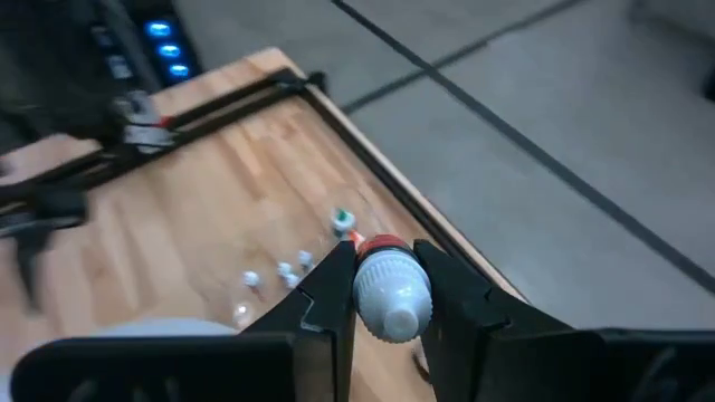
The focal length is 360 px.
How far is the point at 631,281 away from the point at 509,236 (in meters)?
0.482

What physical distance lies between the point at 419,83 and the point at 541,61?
0.784 m

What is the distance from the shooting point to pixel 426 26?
8.026 ft

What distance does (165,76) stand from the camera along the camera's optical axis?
1.654 metres

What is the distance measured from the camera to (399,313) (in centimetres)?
6.9

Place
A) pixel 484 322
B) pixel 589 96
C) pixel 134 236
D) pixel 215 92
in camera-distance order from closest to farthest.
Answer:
pixel 484 322
pixel 134 236
pixel 215 92
pixel 589 96

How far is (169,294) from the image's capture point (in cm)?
55.2

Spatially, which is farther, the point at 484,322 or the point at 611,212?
the point at 611,212

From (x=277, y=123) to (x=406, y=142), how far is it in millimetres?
1194

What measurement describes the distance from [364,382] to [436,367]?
0.436 metres

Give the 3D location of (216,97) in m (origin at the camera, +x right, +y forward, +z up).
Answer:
(-0.299, 0.772, 0.215)

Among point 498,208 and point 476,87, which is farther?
point 476,87

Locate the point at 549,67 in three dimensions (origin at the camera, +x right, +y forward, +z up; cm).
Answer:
(116.2, 217.9, 79.2)

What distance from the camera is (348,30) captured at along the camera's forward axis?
244.6 cm

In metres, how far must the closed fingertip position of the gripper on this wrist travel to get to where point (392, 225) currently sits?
0.508

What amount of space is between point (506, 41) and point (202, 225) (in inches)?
93.15

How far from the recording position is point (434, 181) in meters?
1.723

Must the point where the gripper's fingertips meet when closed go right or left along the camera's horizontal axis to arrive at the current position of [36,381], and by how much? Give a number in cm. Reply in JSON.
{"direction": "left", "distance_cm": 4.2}

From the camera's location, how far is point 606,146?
5.946 ft

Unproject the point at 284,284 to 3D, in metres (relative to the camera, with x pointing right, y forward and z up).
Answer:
(-0.111, 0.560, -0.131)

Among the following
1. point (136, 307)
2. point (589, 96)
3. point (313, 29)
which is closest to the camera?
point (136, 307)

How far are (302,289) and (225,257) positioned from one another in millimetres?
555

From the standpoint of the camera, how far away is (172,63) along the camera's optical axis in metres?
1.625

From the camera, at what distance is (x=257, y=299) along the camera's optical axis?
1.790 ft

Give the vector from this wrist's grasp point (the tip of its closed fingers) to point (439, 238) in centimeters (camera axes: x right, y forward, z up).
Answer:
(12.4, 48.1, -4.6)

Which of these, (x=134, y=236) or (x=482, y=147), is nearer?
(x=134, y=236)

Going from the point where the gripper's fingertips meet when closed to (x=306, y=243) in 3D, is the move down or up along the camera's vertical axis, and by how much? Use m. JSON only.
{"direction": "down", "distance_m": 0.055}
